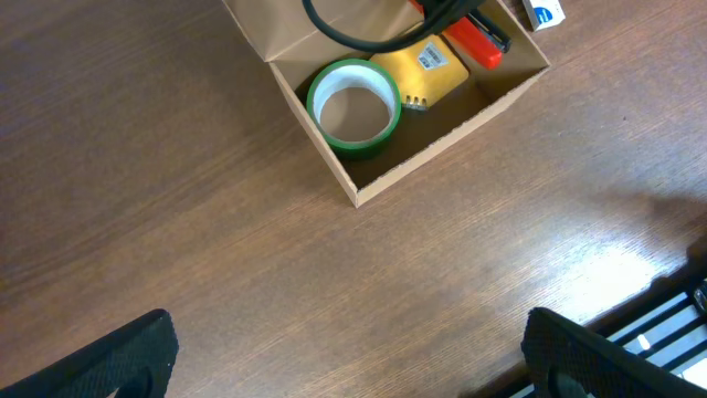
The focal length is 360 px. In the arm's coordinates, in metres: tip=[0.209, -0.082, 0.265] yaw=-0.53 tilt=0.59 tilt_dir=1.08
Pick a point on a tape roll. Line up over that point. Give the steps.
Tape roll: pixel (351, 73)
Going straight down, the gripper lands at: (361, 269)
Gap right in the picture ≈ -0.010 m
Gap up in the picture ≈ 0.196 m
Picture right, in the arm's axes = (cos(yaw), sin(yaw)) = (cos(-0.53), sin(-0.53)) = (0.863, -0.506)
Picture up, in the arm's axes = (-sin(yaw), cos(yaw)) = (0.506, 0.863)
Move = gap right × picture right + gap up × picture up = -0.010 × (0.863, -0.506) + 0.196 × (0.506, 0.863) = (0.091, 0.174) m
Goal = tip + move = (0.209, -0.082) + (0.091, 0.174) = (0.300, 0.092) m
Distance to move = √(0.091² + 0.174²) = 0.196 m
Already lined up (within 0.02 m)? 0.196 ≥ 0.02, so no
